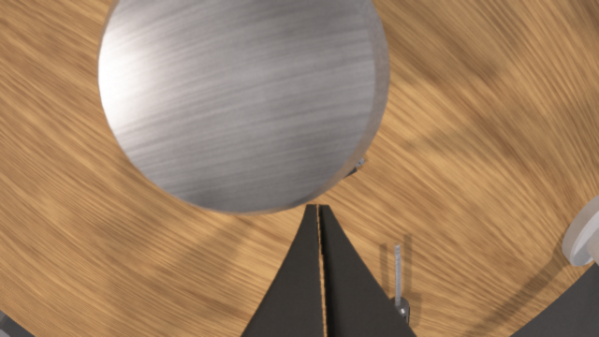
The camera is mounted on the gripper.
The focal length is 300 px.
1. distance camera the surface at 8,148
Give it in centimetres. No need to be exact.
20 centimetres.
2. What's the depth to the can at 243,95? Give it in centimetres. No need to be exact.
6 centimetres.
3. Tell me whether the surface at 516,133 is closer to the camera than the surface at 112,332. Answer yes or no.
Yes.
